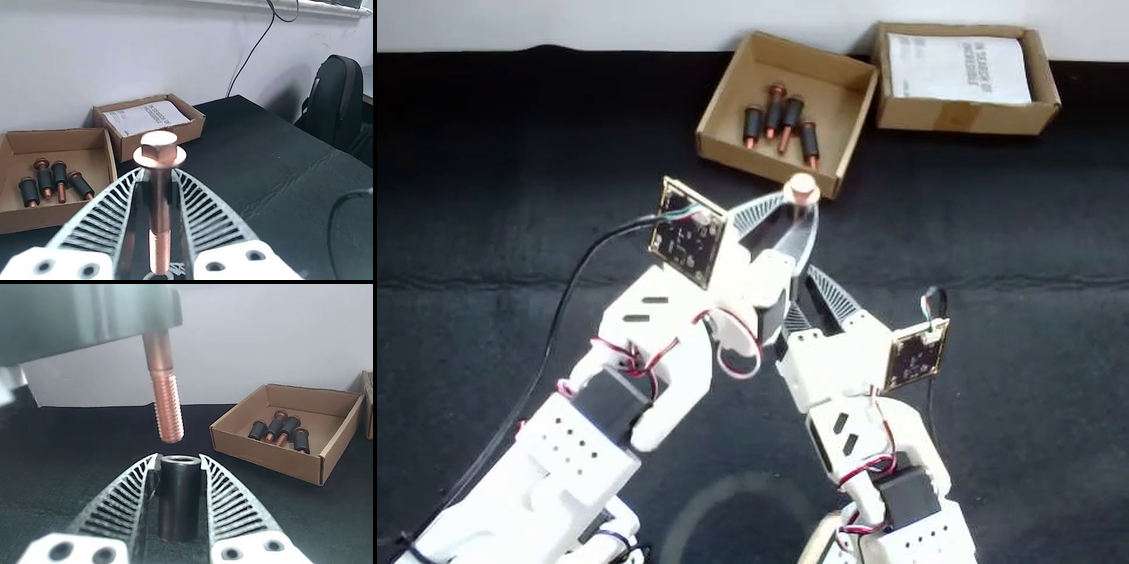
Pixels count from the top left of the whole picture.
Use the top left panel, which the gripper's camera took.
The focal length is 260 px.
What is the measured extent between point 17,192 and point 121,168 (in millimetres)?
149

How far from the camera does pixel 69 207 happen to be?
1.038 feet

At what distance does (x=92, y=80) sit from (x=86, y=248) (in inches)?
16.74

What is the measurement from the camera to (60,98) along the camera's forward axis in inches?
17.32

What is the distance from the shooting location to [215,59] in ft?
2.132

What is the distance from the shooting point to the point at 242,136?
649mm

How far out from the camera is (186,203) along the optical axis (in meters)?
0.097

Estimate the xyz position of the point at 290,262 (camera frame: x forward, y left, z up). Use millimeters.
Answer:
(362, -148, -171)

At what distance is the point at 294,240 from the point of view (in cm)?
39.7

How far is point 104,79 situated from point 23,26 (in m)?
0.150

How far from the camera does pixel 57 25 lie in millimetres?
380

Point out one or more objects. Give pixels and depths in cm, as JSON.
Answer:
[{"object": "pale wall", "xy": [87, 52], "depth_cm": 43.2}]

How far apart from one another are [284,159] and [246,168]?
121 mm

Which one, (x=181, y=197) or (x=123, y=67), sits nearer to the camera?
(x=181, y=197)

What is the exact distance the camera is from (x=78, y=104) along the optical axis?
468 mm

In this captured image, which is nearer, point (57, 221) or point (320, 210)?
point (57, 221)

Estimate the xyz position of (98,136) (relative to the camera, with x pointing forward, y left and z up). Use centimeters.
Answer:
(45.0, 14.1, -0.1)

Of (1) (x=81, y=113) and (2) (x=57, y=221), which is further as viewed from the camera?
(1) (x=81, y=113)
